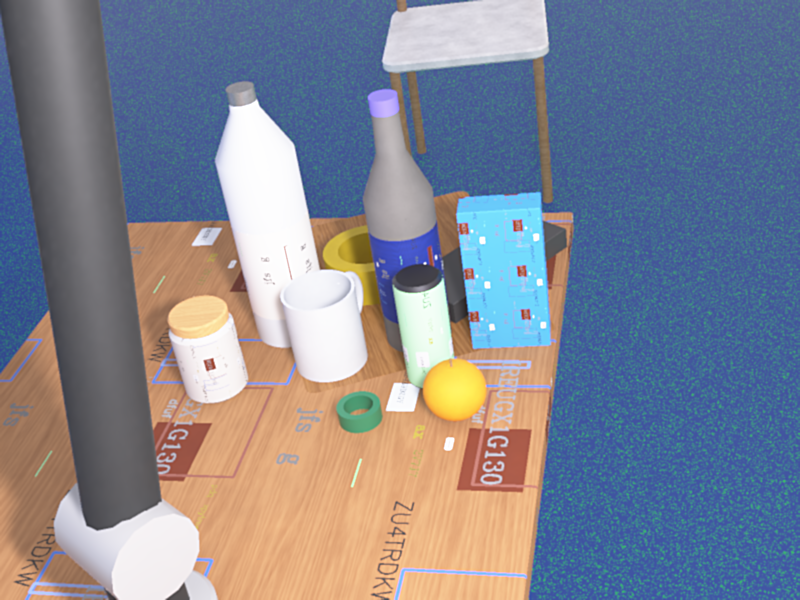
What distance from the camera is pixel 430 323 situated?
46.50 inches

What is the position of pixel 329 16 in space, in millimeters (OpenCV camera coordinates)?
(-295, -1185, 4737)

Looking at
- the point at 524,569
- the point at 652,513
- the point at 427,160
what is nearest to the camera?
the point at 524,569

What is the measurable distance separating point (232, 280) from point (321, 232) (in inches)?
5.87

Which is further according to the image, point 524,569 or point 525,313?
point 525,313

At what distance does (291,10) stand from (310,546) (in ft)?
13.448

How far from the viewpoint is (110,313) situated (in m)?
0.808

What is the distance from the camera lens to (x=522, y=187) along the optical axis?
129.17 inches

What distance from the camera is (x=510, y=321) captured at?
1257 mm

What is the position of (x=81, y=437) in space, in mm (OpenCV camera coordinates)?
(-239, 103, 850)

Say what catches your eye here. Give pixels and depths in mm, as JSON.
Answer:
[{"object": "box", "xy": [505, 270], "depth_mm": 1220}]

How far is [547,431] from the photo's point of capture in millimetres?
1179

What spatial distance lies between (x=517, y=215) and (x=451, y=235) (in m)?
0.325

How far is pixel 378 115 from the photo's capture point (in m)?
1.156

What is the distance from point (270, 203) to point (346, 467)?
0.300 metres

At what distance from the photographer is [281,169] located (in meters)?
1.222

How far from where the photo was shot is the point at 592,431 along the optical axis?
2364mm

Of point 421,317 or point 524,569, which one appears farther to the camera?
point 421,317
